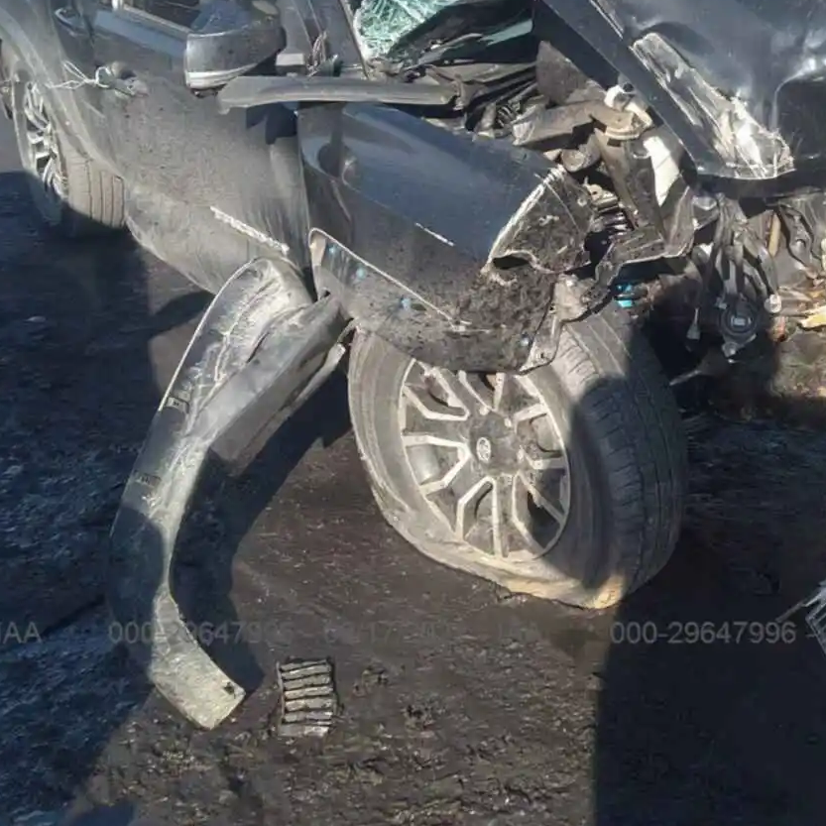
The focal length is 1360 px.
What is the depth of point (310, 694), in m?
3.20
